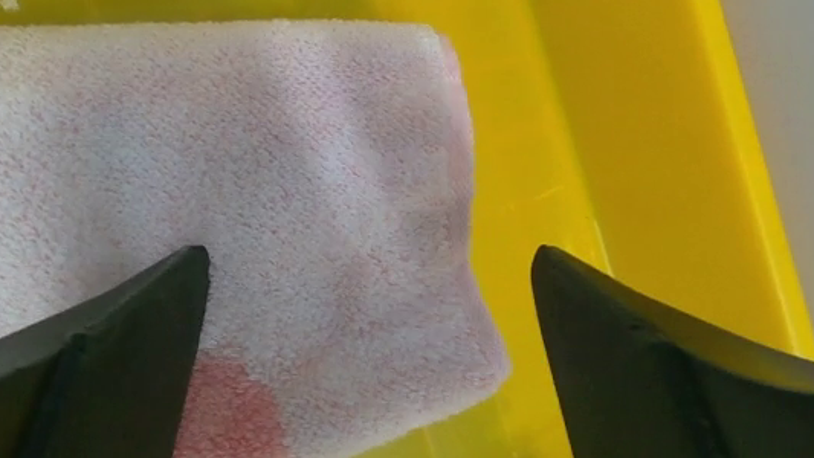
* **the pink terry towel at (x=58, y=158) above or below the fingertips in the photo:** above
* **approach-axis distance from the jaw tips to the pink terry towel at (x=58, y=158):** 1.0 centimeters
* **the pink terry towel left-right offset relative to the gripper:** 7.0 centimeters to the left
